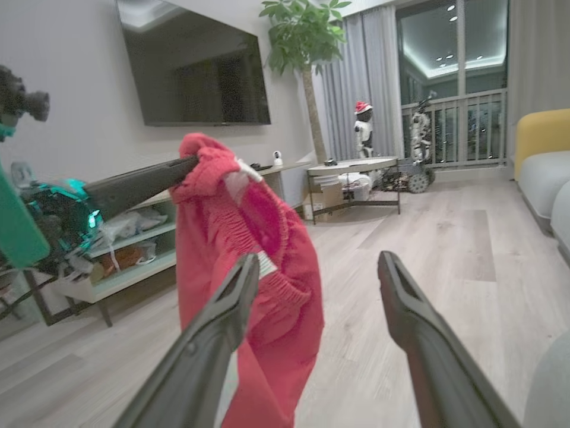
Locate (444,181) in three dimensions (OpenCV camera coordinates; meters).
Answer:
(1.984, -0.399, 3.505)

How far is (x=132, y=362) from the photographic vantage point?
1113 mm

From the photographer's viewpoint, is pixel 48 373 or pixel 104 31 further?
pixel 104 31

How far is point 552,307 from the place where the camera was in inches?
36.68

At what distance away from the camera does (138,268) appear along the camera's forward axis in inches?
64.38

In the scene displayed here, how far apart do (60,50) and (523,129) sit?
327.3cm

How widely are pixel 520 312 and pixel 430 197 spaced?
6.642 ft

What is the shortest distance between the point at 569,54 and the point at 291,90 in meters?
2.76

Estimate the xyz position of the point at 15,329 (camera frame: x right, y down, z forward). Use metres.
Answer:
(-1.350, 0.580, 1.584)

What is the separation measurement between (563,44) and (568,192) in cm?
252.0

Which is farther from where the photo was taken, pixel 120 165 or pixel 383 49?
pixel 383 49

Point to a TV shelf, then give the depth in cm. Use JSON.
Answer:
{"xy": [126, 262], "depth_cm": 167.6}

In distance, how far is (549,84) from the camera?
2.66 m

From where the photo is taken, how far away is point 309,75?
9.779 ft

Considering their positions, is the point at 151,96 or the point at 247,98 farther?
the point at 247,98

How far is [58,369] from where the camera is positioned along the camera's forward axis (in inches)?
46.04

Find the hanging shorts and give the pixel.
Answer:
[285,325]

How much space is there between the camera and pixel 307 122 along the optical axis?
3.42 meters

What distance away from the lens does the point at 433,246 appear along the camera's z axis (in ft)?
5.34
